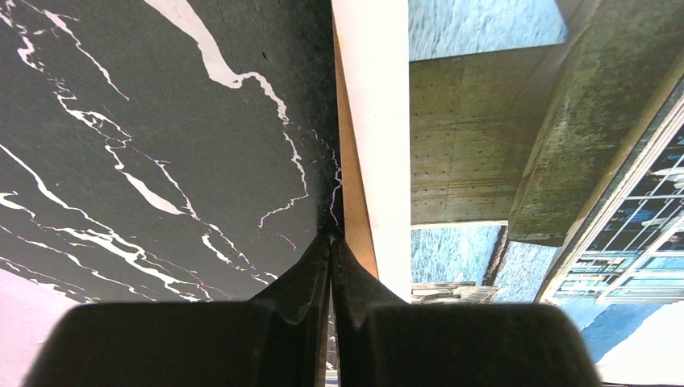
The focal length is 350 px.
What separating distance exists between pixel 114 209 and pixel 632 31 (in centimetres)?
17.4

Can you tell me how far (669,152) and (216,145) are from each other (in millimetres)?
131

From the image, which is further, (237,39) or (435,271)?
(435,271)

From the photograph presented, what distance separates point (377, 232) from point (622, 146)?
0.080 meters

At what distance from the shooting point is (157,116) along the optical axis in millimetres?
101

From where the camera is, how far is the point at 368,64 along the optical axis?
83 mm

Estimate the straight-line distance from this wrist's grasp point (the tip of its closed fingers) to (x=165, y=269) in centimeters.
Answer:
9.9

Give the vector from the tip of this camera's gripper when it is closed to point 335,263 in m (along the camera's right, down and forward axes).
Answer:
(0.002, 0.002, -0.044)

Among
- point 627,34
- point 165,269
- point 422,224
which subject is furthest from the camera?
point 165,269

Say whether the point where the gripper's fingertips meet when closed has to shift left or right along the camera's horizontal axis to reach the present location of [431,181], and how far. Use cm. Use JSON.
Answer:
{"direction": "right", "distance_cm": 3.4}

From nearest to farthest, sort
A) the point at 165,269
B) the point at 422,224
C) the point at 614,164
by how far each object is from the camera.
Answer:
the point at 614,164, the point at 422,224, the point at 165,269

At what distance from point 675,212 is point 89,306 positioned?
15.8 cm

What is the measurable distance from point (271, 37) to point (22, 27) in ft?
0.196

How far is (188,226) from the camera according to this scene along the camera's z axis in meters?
0.148

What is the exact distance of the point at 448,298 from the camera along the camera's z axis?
0.574 ft

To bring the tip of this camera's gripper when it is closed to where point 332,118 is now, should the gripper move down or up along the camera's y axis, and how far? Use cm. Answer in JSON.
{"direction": "up", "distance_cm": 3.9}

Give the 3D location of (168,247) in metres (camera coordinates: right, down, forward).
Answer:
(-0.080, 0.024, 0.166)

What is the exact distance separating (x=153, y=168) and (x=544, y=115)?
0.122 metres

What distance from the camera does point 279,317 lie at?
1.53 inches

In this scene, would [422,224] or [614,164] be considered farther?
[422,224]

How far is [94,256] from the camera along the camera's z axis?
0.181m

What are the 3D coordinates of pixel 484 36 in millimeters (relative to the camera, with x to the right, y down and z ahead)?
(33, -36, 77)

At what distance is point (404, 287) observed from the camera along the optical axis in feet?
0.545

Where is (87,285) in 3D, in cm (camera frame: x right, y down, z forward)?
(-15.6, 5.6, 21.6)

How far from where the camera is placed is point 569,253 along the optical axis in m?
0.138

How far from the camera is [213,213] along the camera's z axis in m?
0.139
